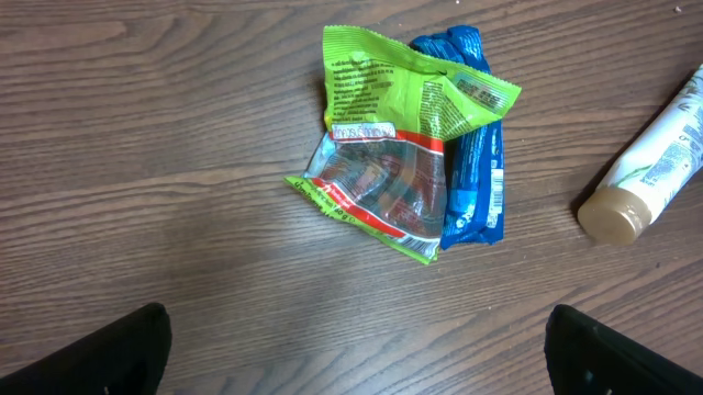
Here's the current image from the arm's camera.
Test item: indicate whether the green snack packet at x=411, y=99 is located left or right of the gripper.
Right.
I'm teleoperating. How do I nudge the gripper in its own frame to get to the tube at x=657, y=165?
26.7 centimeters to the right, 3.7 centimeters down, 22.1 centimeters forward.
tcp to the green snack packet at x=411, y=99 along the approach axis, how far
18.1 centimeters.
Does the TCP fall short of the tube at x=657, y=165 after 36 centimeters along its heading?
No.
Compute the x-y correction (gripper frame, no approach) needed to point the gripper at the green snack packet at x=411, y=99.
4.0 centimeters to the right, 2.6 centimeters up.
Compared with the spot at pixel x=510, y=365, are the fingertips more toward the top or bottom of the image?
Top.
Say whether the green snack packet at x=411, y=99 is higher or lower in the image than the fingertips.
Higher.
